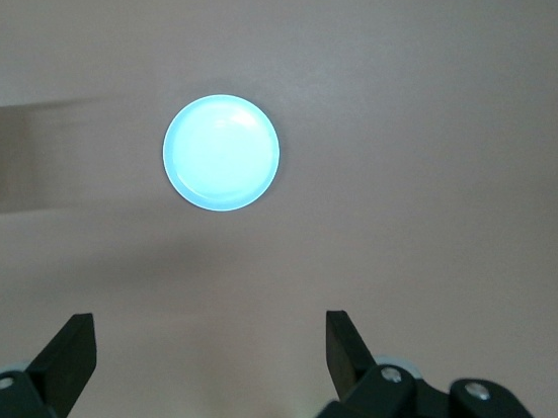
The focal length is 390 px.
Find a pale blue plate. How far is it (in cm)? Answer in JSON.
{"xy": [221, 144], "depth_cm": 63.2}
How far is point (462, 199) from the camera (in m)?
0.647
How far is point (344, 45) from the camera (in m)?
0.618
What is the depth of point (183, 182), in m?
0.636
